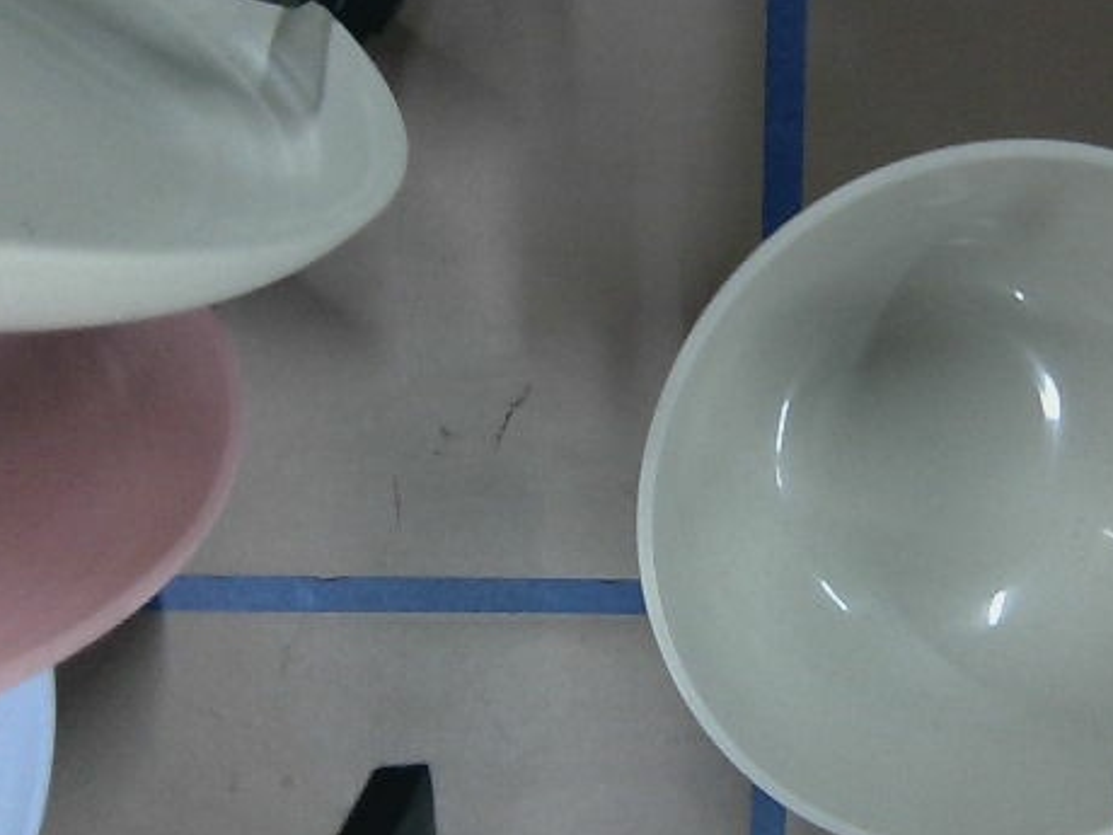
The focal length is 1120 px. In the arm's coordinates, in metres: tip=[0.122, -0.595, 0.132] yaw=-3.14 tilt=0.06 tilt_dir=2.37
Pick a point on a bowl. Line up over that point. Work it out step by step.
Bowl: at (1007, 468)
Spot straight below the gripper: (720, 558)
Error right in the image ≈ 0.080 m
Error up in the image ≈ 0.011 m
Image right, in the arm's axes = (cos(yaw), sin(yaw)) = (cos(-3.14), sin(-3.14)) = (-1.000, -0.002)
Image up, in the arm's axes = (-sin(yaw), cos(yaw)) = (0.002, -1.000)
Move = error right · image right + error up · image up = 0.080 · (-1.000, -0.002) + 0.011 · (0.002, -1.000) = (-0.080, -0.011) m
New position = tip + move = (0.122, -0.595) + (-0.080, -0.011) = (0.042, -0.606) m
Length of the move = √((-0.080)² + (-0.011)²) = 0.081 m
Already lined up (within 0.02 m)? 0.081 ≥ 0.02, so no
